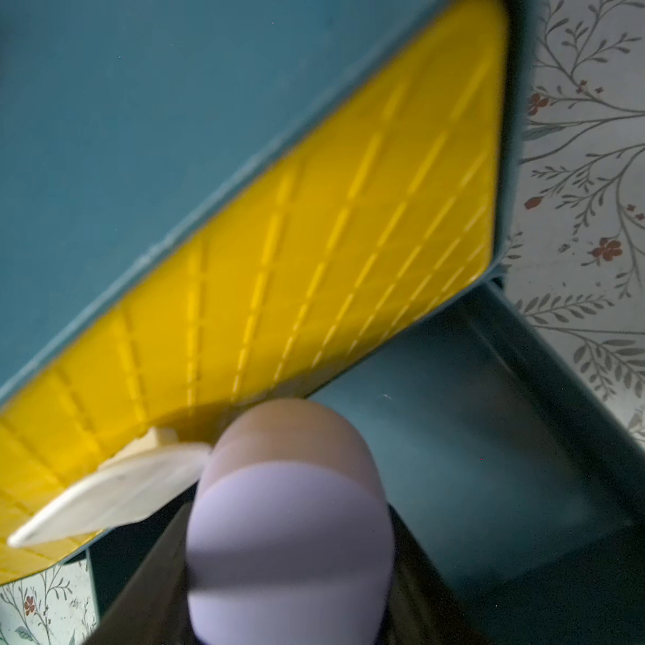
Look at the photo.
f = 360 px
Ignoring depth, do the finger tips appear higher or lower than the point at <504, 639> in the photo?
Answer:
higher
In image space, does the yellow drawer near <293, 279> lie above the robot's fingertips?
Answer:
yes
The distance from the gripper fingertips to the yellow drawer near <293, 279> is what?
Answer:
6.8 cm
